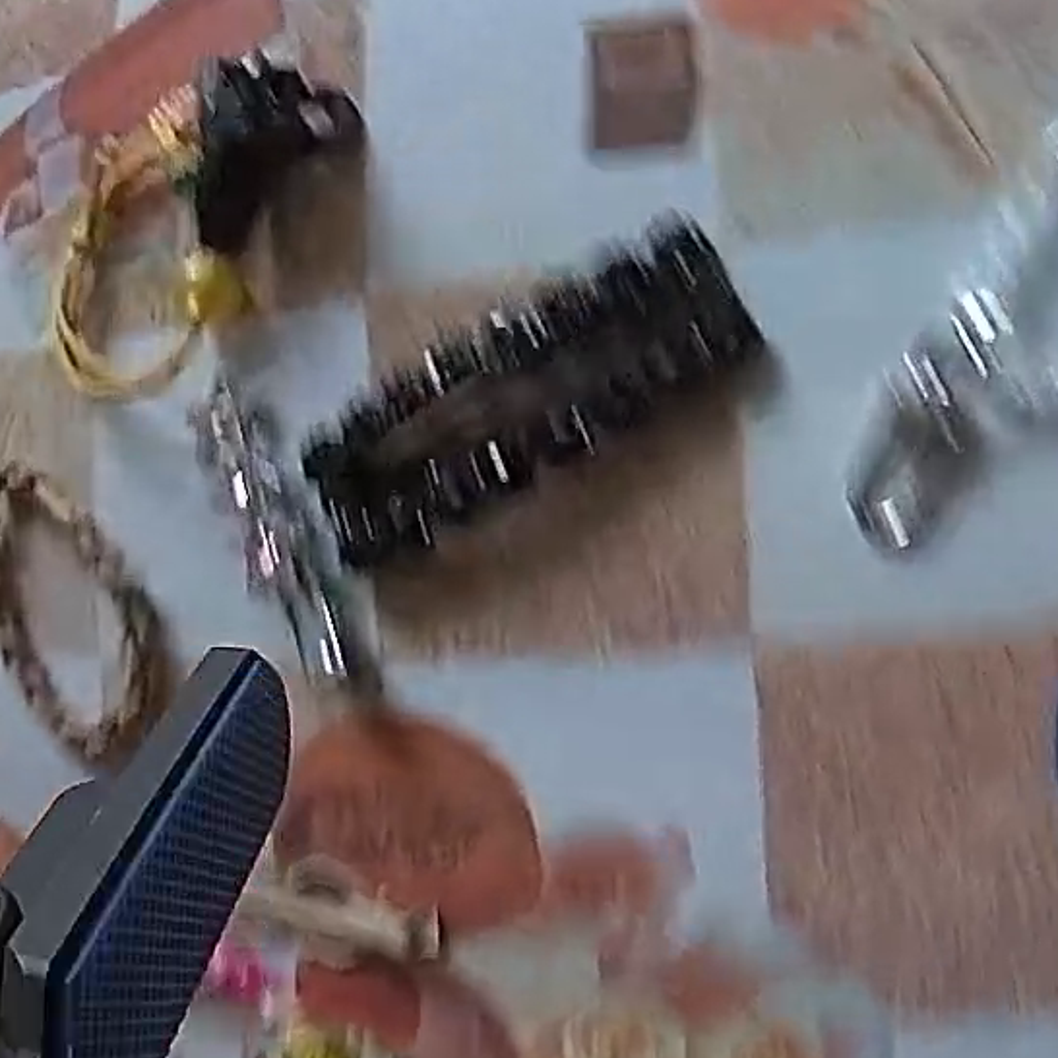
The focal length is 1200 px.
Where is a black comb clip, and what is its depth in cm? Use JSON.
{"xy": [547, 392], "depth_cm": 19.1}
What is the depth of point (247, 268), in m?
0.218
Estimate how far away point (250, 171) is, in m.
0.208
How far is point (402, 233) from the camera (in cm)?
20.9
